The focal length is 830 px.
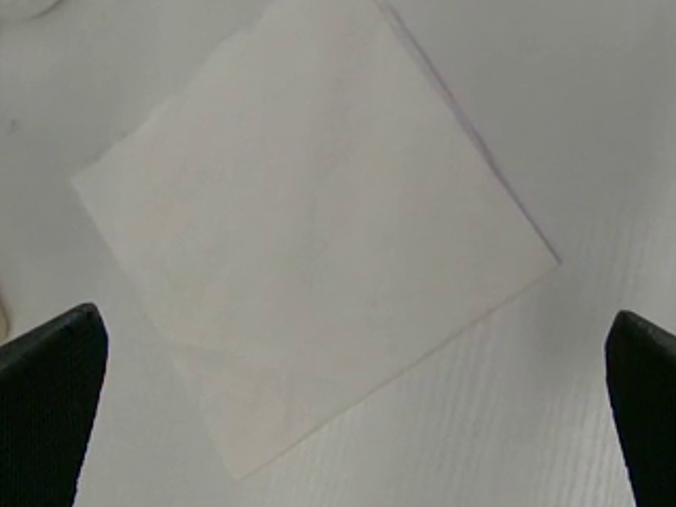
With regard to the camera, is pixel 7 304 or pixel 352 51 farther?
pixel 7 304

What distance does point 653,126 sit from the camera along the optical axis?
34.8cm

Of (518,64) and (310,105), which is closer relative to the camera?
(518,64)

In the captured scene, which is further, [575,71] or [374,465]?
[374,465]

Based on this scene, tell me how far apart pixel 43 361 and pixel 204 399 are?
12.97 inches

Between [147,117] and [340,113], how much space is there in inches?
4.77

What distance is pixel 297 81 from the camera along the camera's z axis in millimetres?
426

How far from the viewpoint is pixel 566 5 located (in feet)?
1.202

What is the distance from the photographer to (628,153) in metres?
0.353

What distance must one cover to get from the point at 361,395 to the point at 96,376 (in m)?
0.268

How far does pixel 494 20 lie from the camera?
0.381 meters

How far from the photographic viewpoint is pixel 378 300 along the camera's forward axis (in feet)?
1.319

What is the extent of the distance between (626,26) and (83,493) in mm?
380

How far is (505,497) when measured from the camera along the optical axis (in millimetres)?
372

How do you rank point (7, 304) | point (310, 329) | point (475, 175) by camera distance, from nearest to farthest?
point (475, 175) < point (310, 329) < point (7, 304)

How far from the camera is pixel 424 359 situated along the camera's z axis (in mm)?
391

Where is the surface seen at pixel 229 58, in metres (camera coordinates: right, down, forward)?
(-0.058, -0.105, 0.446)

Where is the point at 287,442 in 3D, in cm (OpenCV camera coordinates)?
(-2.5, 9.4, 42.2)

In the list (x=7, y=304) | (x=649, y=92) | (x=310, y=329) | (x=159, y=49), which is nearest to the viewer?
(x=649, y=92)

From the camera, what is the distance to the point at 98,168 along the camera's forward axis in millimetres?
483

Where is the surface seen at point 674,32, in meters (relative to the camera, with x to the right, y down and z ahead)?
(0.144, -0.094, 0.346)

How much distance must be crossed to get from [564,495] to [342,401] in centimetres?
11.3

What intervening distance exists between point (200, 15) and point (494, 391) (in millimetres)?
256
